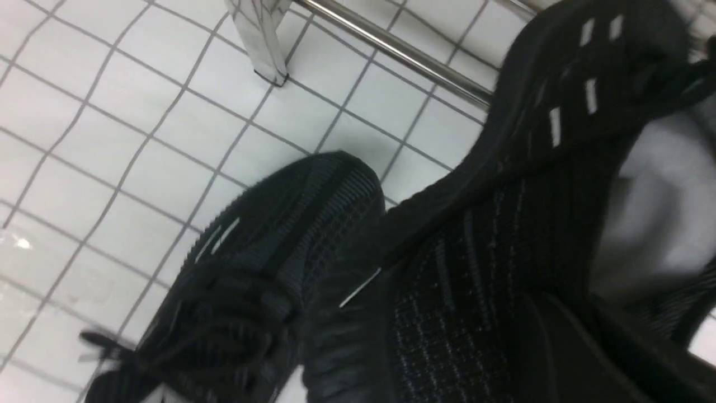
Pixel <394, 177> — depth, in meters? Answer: 0.345 m.
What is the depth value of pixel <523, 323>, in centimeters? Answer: 10.0 cm.
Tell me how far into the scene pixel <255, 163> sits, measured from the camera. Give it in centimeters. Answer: 33.5 cm.
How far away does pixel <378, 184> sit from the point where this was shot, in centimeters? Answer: 31.2 cm.
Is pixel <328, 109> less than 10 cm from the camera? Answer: No.
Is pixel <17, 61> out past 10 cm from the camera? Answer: Yes.
